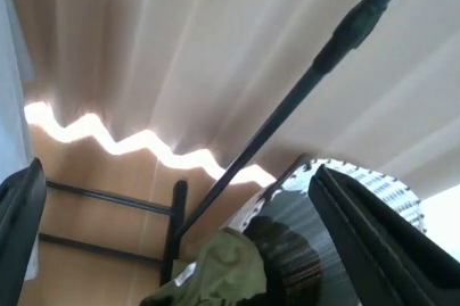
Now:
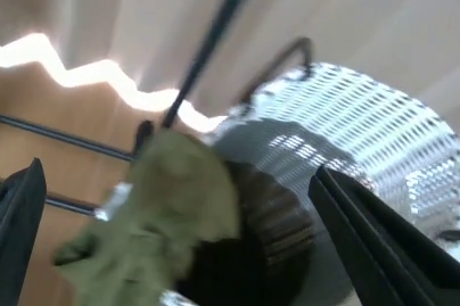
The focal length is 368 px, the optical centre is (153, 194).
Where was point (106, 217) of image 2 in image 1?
[179, 283]
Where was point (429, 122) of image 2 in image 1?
[400, 190]
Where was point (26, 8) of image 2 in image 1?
[88, 102]
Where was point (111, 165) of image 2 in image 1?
[156, 219]
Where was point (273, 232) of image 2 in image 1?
[289, 267]
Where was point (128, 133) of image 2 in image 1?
[167, 190]
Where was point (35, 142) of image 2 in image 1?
[95, 205]
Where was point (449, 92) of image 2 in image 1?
[422, 152]
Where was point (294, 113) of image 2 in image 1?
[299, 180]
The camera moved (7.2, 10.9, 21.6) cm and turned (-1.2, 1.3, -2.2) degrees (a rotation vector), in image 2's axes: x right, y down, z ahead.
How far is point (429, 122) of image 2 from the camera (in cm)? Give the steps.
Same point in image 1: (400, 190)
Lens distortion: too large to triangulate
Depth: about 57.5 cm
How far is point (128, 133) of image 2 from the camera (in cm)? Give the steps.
Same point in image 1: (167, 190)
Lens distortion: small
With the camera's turn undone = (167, 190) rotated by (1.2, -1.3, 2.2) degrees = (159, 183)
Parallax in y = 183 - 133 = 50 px
Pixels from centre = 183 - 194 = -11 px
Depth = (focal length * move down - pixels from centre * move ahead) / parallax = (368 * 10.9 - (-11) * 21.6) / 50 = (4011.2 - (-237.6)) / 50 = 4248.8 / 50 = 85.0 cm
